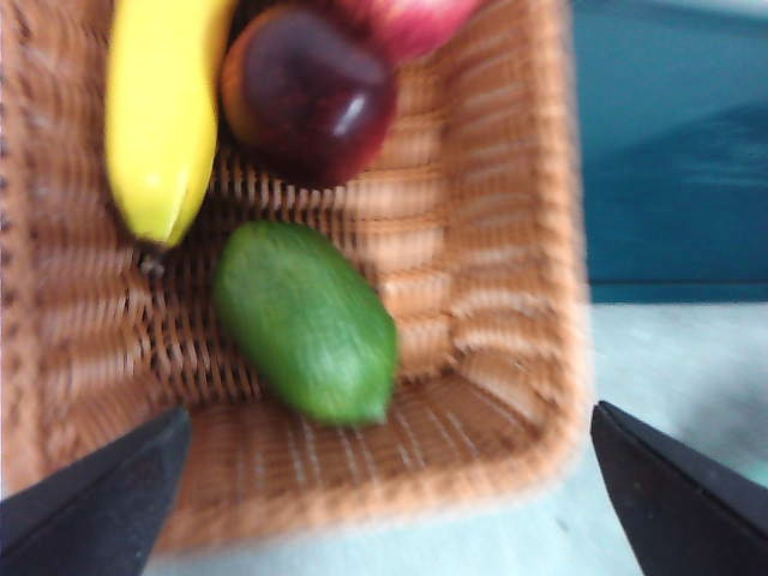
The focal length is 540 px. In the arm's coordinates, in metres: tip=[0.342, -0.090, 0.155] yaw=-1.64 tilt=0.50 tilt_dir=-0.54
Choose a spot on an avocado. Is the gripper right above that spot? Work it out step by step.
Avocado: pixel (306, 322)
Where the gripper would land: (345, 388)
Offset right in the image ≈ -0.014 m
Offset up in the image ≈ 0.023 m
Image right, in the arm's axes = (cos(yaw), sin(yaw)) = (cos(-1.64), sin(-1.64)) = (-0.069, -0.998)
Image up, in the arm's axes = (-sin(yaw), cos(yaw)) = (0.998, -0.069)
Move = offset right · image right + offset up · image up = -0.014 · (-0.069, -0.998) + 0.023 · (0.998, -0.069) = (0.024, 0.012) m
New position = tip + move = (0.342, -0.090) + (0.024, 0.012) = (0.366, -0.078) m
Length of the move = √(0.024² + 0.012²) = 0.027 m
Lined up (within 0.02 m)? 0.027 ≥ 0.02, so no
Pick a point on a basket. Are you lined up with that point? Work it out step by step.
Basket: pixel (480, 301)
Where the gripper would land: (345, 388)
Offset right in the image ≈ 0.064 m
Offset up in the image ≈ 0.032 m
Image right, in the arm's axes = (cos(yaw), sin(yaw)) = (cos(-1.64), sin(-1.64)) = (-0.069, -0.998)
Image up, in the arm's axes = (-sin(yaw), cos(yaw)) = (0.998, -0.069)
Move = offset right · image right + offset up · image up = 0.064 · (-0.069, -0.998) + 0.032 · (0.998, -0.069) = (0.028, -0.066) m
New position = tip + move = (0.342, -0.090) + (0.028, -0.066) = (0.370, -0.156) m
Length of the move = √(0.028² + (-0.066)²) = 0.072 m
Lined up (within 0.02 m)? 0.072 ≥ 0.02, so no
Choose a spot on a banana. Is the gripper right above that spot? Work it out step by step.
Banana: pixel (162, 108)
Where the gripper would land: (345, 388)
Offset right in the image ≈ -0.064 m
Offset up in the image ≈ 0.099 m
Image right, in the arm's axes = (cos(yaw), sin(yaw)) = (cos(-1.64), sin(-1.64)) = (-0.069, -0.998)
Image up, in the arm's axes = (-sin(yaw), cos(yaw)) = (0.998, -0.069)
Move = offset right · image right + offset up · image up = -0.064 · (-0.069, -0.998) + 0.099 · (0.998, -0.069) = (0.103, 0.057) m
New position = tip + move = (0.342, -0.090) + (0.103, 0.057) = (0.445, -0.033) m
Length of the move = √(0.103² + 0.057²) = 0.118 m
Lined up (within 0.02 m)? 0.118 ≥ 0.02, so no
